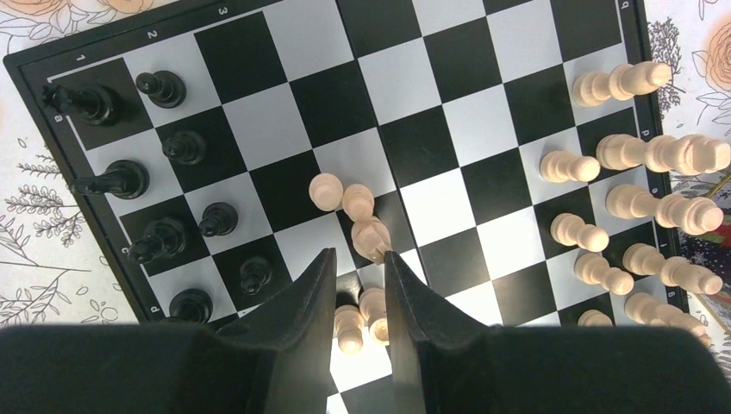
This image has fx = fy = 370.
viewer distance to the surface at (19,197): 178 mm
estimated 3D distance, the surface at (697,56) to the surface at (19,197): 360 mm
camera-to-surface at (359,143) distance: 175 mm
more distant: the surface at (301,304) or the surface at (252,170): The surface at (252,170)
